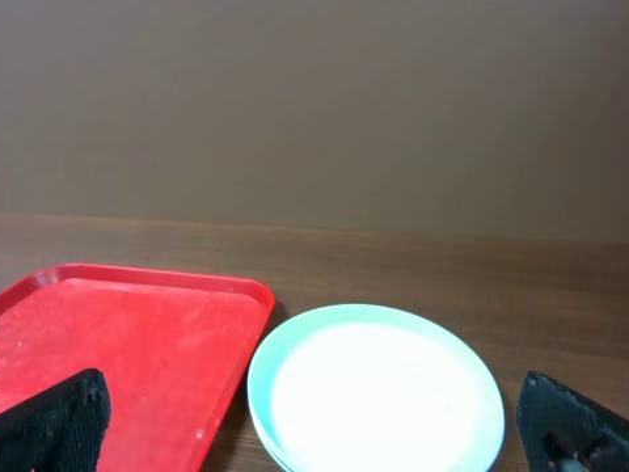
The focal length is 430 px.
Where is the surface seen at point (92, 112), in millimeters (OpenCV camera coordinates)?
(-327, -183, 621)

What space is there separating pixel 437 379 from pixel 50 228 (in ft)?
1.955

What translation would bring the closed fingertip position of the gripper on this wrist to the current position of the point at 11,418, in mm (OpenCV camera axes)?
(-48, -5, -27)

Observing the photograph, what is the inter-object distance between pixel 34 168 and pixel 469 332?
69.0 cm

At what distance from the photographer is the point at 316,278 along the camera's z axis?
50.0 cm

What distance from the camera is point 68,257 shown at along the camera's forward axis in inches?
21.83

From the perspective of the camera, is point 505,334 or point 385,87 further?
point 385,87

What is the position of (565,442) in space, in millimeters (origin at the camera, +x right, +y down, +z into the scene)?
(46, 38, 78)

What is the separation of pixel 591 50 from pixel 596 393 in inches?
15.34

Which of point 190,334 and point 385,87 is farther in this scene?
point 385,87

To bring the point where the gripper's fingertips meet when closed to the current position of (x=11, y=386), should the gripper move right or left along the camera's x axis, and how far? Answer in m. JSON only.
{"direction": "left", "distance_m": 0.247}

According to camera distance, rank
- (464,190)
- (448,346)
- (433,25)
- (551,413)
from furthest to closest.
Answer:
(464,190), (433,25), (448,346), (551,413)

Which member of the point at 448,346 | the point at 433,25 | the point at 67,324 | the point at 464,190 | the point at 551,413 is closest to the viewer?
the point at 551,413

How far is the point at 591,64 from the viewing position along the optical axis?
49.9 cm

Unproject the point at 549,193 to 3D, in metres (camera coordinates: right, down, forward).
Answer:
(0.316, -0.057, 0.568)

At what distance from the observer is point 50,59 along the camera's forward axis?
23.44 inches

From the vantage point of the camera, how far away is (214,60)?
1.843 feet

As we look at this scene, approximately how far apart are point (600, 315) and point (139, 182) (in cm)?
63.1

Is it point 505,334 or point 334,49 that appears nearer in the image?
point 505,334

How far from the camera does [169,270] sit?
52.3 centimetres

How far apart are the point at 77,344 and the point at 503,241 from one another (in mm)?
529

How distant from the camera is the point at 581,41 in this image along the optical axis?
1.609ft

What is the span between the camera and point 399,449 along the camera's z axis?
0.285 metres

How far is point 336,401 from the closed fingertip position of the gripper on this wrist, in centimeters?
24.2

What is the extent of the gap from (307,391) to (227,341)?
103mm

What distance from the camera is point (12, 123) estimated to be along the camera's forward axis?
2.134 feet

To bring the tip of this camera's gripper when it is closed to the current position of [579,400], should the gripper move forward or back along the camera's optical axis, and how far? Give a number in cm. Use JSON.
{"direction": "back", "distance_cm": 1.9}
